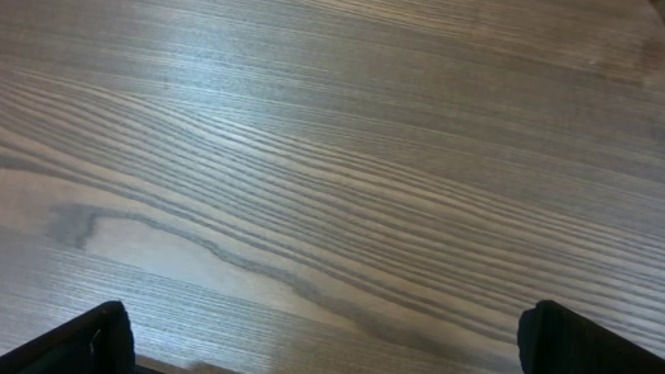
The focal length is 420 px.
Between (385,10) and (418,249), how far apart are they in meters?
0.214

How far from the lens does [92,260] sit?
0.381m

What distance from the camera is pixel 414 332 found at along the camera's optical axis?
35.6 cm

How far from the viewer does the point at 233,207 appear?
0.372 metres

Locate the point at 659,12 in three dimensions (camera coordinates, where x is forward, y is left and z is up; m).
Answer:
(0.348, -0.280, 0.150)

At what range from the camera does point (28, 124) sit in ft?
1.279

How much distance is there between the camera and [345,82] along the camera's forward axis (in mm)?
367

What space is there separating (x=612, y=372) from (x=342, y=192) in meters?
0.298

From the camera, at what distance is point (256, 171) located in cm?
37.1

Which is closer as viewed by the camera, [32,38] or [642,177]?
[642,177]

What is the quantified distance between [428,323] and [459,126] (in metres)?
0.172

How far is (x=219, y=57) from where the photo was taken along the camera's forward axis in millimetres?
377

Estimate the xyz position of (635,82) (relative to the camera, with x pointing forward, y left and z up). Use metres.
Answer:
(0.348, -0.258, 0.090)

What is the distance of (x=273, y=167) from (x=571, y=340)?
1.013 ft

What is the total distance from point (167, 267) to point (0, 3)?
12.13 inches

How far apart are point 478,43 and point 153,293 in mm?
366

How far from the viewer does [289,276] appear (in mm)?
366

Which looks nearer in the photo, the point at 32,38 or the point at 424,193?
the point at 424,193

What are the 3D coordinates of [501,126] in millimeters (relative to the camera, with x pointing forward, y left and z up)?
(356, -146, 52)

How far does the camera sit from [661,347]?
0.340 meters

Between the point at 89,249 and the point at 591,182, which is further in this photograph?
the point at 89,249
